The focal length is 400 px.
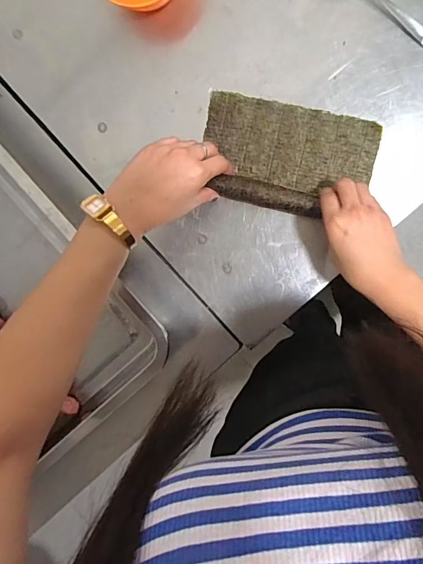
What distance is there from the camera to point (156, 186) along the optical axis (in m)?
0.38

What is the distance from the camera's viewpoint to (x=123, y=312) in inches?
20.61

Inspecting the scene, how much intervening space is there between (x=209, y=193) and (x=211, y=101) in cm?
11.0

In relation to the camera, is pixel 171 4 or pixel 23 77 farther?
pixel 23 77

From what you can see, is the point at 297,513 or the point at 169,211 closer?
the point at 297,513

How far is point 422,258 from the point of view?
3.786ft

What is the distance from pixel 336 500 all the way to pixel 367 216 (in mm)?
261

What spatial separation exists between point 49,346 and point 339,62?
16.01 inches

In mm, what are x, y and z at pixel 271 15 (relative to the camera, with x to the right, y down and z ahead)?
(69, -304, 427)

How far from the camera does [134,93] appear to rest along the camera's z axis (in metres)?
0.48

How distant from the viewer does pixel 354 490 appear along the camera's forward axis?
18.7cm

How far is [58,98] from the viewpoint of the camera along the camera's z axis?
49.8 centimetres

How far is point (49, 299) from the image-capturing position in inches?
13.43

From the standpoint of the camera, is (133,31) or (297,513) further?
(133,31)

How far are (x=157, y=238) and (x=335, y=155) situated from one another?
0.755 ft

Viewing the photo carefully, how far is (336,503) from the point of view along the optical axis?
18.5 cm

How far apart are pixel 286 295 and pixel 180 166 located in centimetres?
19.5

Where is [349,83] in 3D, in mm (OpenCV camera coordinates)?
(157, -228, 420)

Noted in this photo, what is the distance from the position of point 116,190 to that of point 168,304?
17.2 cm

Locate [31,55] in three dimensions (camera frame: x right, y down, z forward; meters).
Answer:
(-0.208, -0.271, 0.497)

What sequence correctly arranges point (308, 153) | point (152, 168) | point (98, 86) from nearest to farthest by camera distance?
point (152, 168) < point (308, 153) < point (98, 86)

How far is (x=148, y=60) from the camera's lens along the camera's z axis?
47.1 cm

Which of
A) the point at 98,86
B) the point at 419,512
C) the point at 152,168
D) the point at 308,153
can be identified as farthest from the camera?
the point at 98,86
